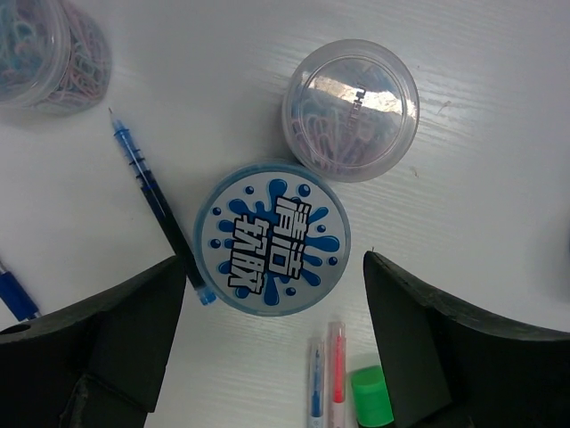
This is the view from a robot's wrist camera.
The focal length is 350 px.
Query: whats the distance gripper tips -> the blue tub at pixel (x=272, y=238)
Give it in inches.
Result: 0.5 in
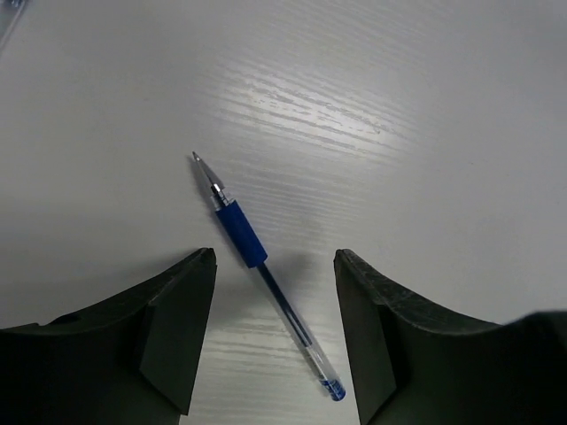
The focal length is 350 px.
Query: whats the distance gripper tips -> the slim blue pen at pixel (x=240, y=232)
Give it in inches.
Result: 0.7 in
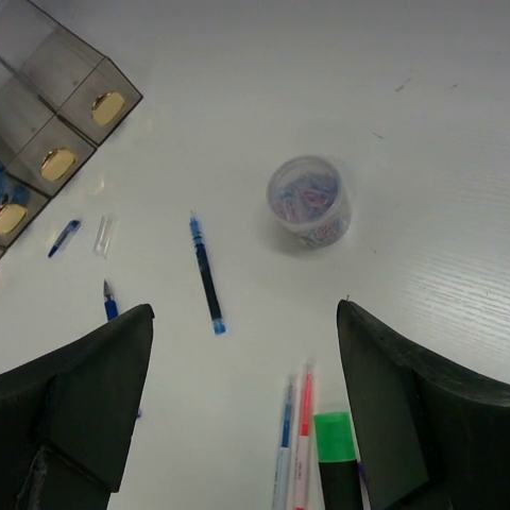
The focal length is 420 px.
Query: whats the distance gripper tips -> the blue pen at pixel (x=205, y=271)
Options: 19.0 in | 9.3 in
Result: 9.3 in
